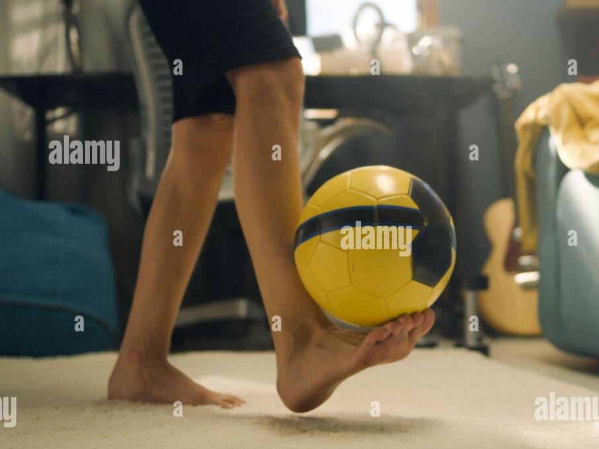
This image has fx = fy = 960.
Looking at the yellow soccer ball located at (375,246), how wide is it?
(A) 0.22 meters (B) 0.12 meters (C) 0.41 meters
A
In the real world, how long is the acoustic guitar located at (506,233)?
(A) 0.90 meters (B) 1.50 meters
A
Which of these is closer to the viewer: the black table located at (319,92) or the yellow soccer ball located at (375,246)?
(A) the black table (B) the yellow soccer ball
B
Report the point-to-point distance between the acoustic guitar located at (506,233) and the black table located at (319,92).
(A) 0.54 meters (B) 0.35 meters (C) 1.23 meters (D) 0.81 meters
D
